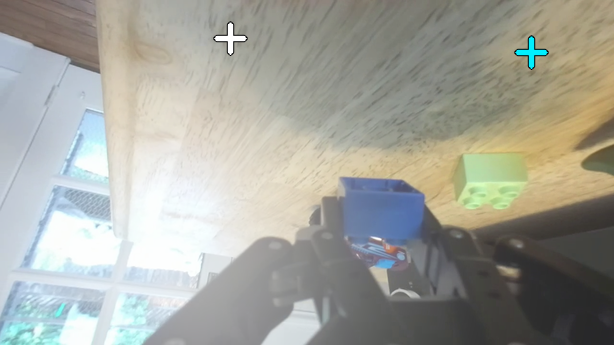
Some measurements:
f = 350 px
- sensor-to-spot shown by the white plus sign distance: 5.5 inches.
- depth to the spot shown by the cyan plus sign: 5.4 inches.
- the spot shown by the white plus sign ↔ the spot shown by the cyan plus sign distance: 4.6 inches.
